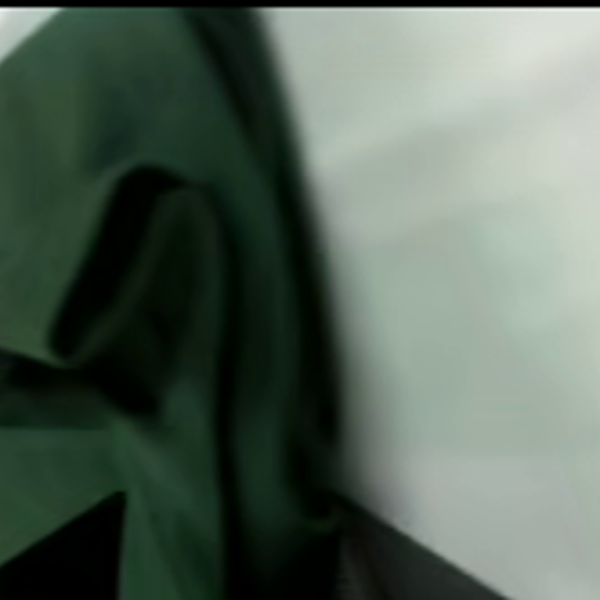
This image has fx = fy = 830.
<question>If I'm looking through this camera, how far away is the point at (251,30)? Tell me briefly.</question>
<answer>Somewhere near 151 mm.</answer>
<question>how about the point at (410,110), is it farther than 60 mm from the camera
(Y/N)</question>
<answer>Y</answer>
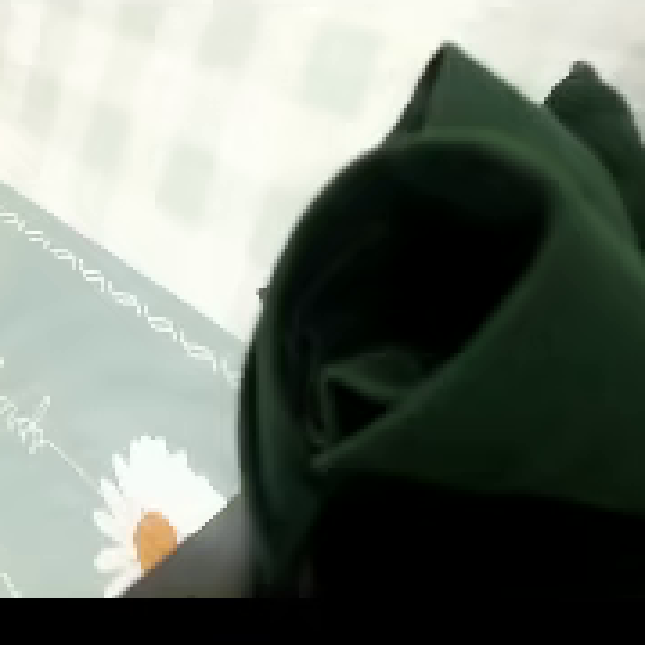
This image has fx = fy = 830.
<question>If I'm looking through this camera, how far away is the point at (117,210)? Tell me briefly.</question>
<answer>Somewhere near 489 mm.</answer>
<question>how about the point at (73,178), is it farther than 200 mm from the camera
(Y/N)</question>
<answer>Y</answer>
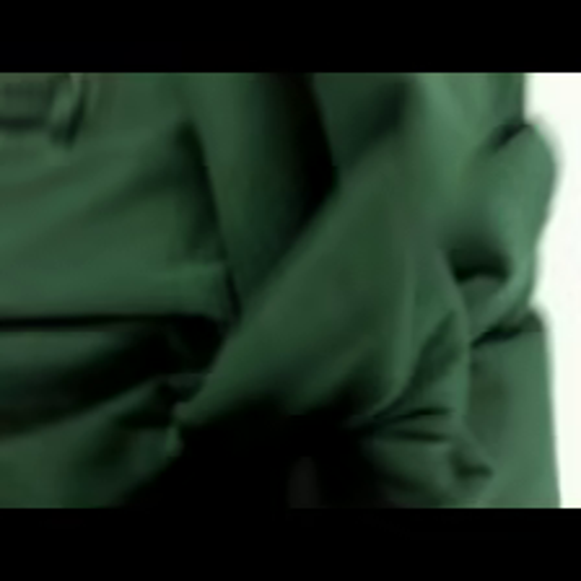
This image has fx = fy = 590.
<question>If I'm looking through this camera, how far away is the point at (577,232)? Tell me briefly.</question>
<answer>Somewhere near 204 mm.</answer>
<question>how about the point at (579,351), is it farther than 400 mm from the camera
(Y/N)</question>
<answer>N</answer>
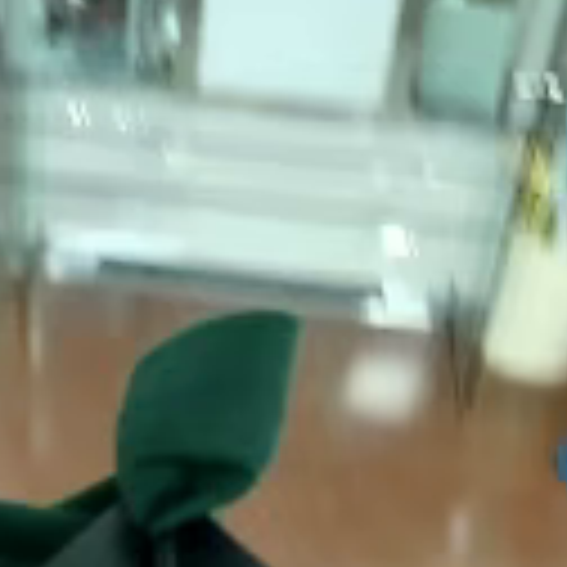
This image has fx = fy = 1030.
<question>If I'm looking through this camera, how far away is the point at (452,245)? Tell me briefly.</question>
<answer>Somewhere near 1470 mm.</answer>
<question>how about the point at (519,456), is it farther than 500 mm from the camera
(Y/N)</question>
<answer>Y</answer>
